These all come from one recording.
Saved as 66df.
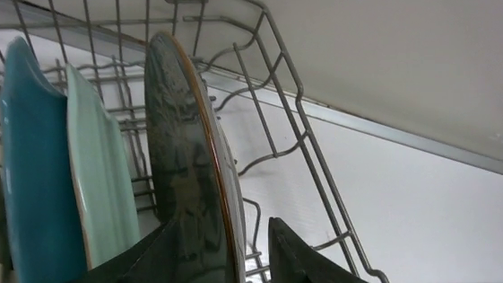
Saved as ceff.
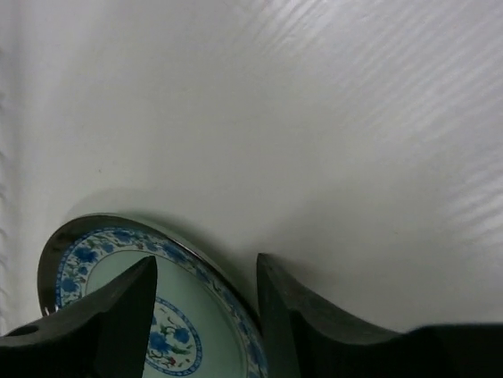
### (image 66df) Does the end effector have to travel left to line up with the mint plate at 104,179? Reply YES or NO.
YES

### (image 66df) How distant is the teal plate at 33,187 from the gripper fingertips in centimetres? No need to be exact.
8 cm

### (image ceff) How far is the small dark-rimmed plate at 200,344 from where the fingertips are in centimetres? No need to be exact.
4 cm

